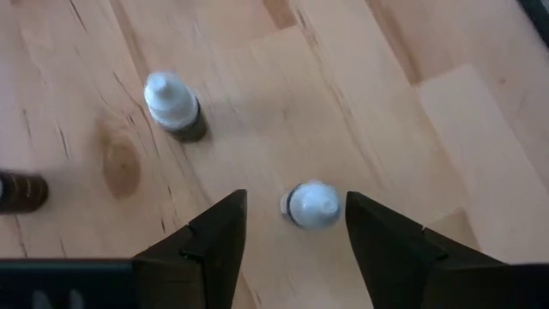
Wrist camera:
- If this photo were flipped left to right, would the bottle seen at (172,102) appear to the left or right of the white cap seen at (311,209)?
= right
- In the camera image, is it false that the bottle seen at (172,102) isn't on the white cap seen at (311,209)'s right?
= no
